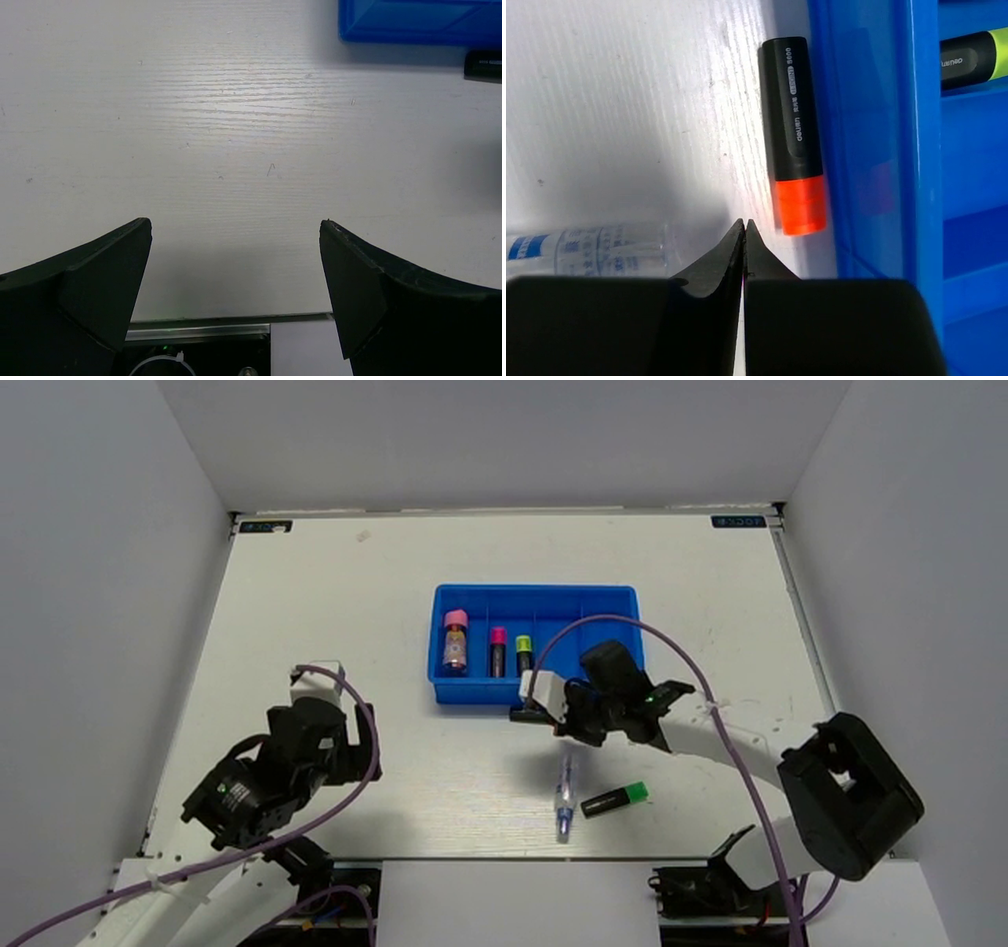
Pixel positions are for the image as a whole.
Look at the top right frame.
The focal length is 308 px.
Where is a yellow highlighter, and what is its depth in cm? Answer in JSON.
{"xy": [977, 51], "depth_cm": 16.3}
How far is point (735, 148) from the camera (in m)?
0.170
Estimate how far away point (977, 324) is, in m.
0.219
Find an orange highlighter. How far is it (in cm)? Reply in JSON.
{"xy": [793, 133], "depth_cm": 16.1}
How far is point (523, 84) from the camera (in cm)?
14.5
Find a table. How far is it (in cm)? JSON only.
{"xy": [623, 94], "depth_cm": 15.4}
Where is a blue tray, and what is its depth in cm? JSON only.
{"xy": [874, 156], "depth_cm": 12.4}
